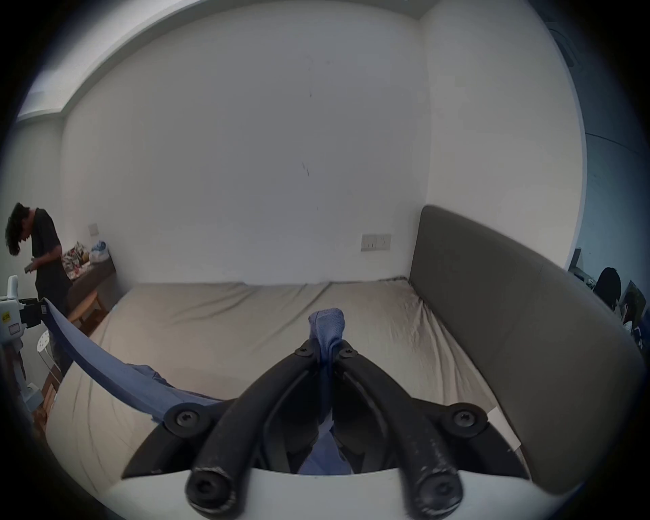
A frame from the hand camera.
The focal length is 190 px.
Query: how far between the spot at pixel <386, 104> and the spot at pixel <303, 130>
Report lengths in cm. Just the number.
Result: 46.0
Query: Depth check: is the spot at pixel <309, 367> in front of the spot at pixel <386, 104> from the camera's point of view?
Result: Yes.
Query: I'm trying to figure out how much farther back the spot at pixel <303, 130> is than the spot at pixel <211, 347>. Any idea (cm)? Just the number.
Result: 11.9
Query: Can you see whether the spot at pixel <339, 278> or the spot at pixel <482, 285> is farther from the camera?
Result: spot at pixel <339, 278>
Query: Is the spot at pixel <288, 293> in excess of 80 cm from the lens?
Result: Yes.
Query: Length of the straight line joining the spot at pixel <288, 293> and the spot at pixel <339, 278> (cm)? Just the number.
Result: 32.2
